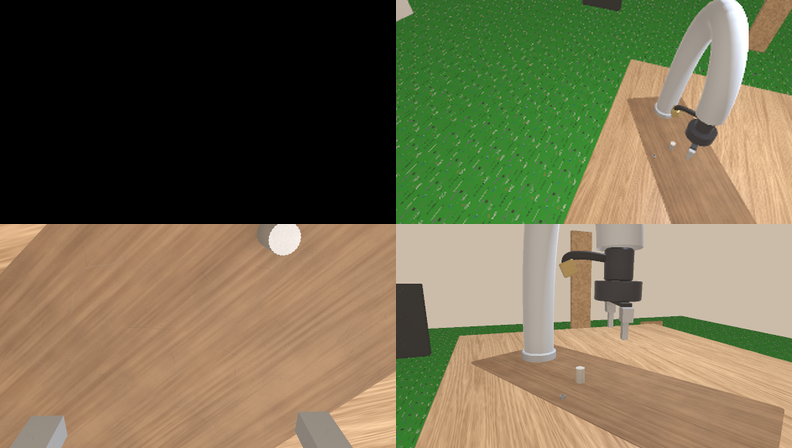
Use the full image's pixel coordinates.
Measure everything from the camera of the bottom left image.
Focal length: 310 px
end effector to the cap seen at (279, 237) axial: 3.4 in
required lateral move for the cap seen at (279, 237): right
